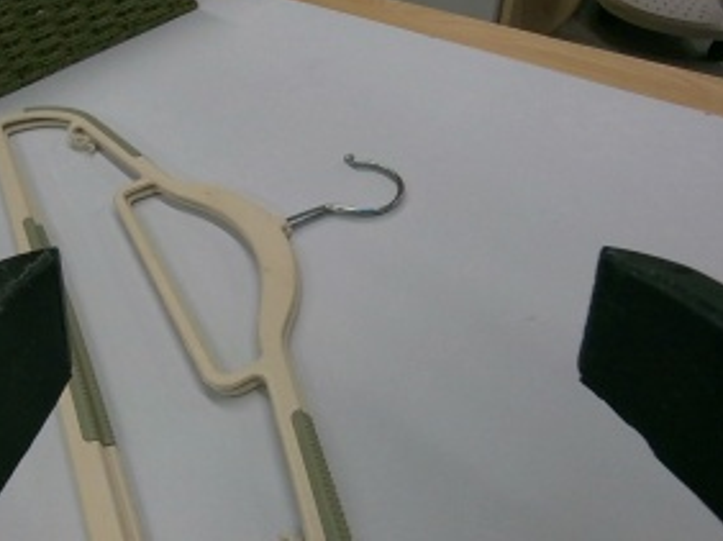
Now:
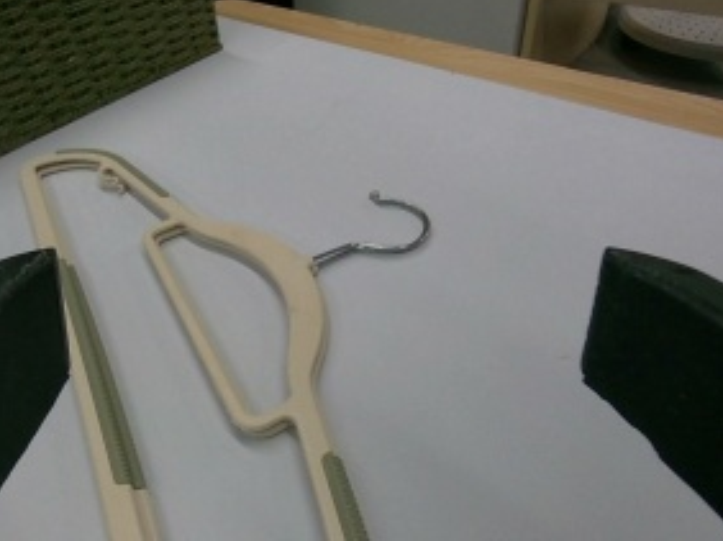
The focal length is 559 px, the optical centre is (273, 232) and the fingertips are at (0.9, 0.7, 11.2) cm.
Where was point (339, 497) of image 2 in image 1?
[309, 453]
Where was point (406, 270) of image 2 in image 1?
[380, 233]
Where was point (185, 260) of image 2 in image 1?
[158, 220]
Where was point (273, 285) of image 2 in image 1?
[245, 246]
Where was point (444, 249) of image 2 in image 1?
[419, 214]
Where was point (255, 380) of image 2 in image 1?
[225, 339]
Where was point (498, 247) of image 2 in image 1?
[472, 212]
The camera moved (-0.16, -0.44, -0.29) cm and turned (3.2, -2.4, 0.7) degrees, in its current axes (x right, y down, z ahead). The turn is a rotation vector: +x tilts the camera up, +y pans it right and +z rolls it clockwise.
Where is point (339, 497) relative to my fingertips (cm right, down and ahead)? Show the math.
In image 1: (309, 453)
Lens distortion: small
Corrected for the turn = (309, 453) rotated by (-3.2, 2.4, -0.7) degrees = (337, 490)
Parallax in y = 490 - 497 = -7 px, too small to triangulate
Depth by eye ≈ 20.3 cm
Right of the camera = (x - centre x) × depth / focal length = (339 - 273) × 20.3 / 559 = 2.4 cm
Down from the camera = (y - centre y) × depth / focal length = (497 - 232) × 20.3 / 559 = 9.6 cm
Offset = (right, down, depth) - fingertips = (2.4, 9.6, 20.3) - (0.9, 0.7, 11.2) = (1.5, 8.9, 9.1) cm
Would the fingertips close on that exact spot? no
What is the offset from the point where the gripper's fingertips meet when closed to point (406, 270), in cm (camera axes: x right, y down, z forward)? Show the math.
In image 1: (380, 233)
Lens distortion: small
Corrected for the turn = (380, 233) rotated by (-3.2, 2.4, -0.7) degrees = (405, 263)
Parallax in y = 263 - 270 = -7 px, too small to triangulate
Depth by eye ≈ 29.6 cm
Right of the camera = (x - centre x) × depth / focal length = (406 - 273) × 29.6 / 559 = 7.0 cm
Down from the camera = (y - centre y) × depth / focal length = (270 - 232) × 29.6 / 559 = 2.0 cm
Offset = (right, down, depth) - fingertips = (7.0, 2.0, 29.6) - (0.9, 0.7, 11.2) = (6.1, 1.3, 18.4) cm
Would the fingertips close on that exact spot? no
